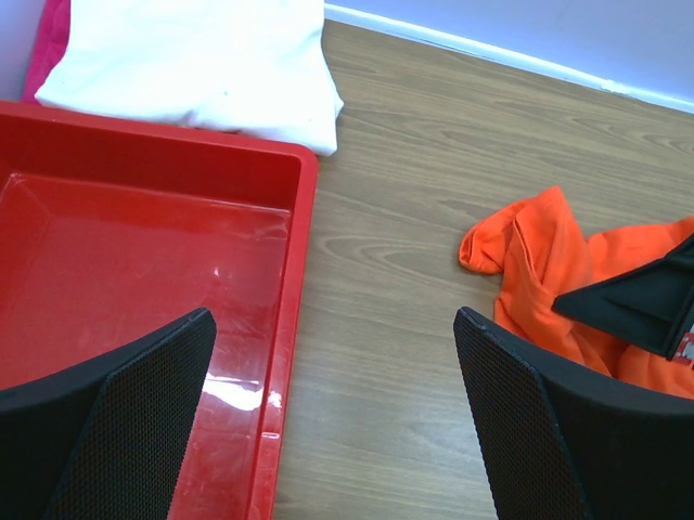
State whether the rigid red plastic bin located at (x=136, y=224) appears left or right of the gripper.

left

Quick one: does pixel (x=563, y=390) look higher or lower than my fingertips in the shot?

lower

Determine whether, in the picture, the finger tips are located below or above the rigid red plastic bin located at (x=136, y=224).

below

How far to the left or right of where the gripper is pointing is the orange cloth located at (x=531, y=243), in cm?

right: 17 cm

